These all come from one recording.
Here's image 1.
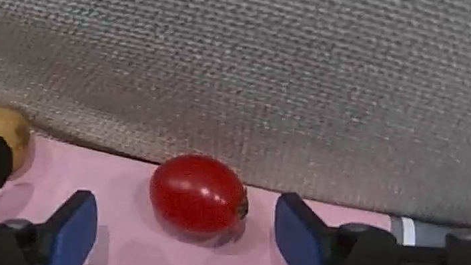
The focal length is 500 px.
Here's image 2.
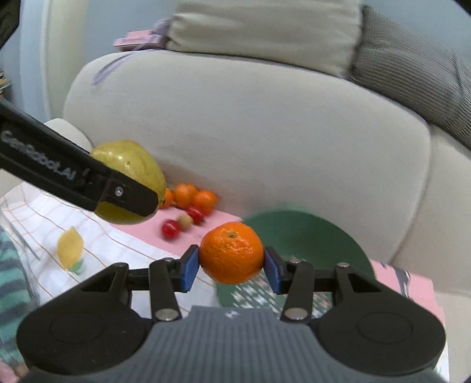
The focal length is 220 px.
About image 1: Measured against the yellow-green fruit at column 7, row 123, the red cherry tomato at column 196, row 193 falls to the right in the image.
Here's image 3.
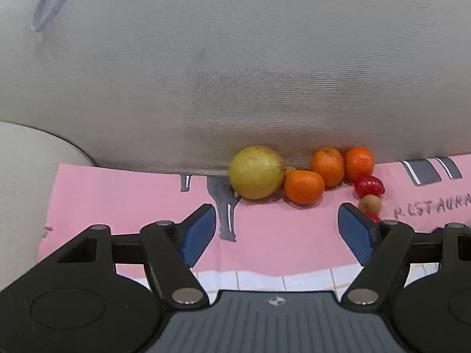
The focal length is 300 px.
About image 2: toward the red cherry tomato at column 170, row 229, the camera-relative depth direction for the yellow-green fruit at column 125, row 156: farther
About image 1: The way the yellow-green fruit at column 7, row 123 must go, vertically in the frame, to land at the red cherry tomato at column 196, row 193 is down.
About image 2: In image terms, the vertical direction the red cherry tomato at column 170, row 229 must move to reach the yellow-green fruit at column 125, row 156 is up.
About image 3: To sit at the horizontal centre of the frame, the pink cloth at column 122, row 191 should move right.
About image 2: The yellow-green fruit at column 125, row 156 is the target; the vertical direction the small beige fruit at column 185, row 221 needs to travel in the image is up.
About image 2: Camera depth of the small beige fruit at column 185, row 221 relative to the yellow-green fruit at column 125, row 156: farther.
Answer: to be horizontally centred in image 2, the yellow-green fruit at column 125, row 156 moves right.
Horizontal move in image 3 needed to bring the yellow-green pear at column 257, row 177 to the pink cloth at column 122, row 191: left.
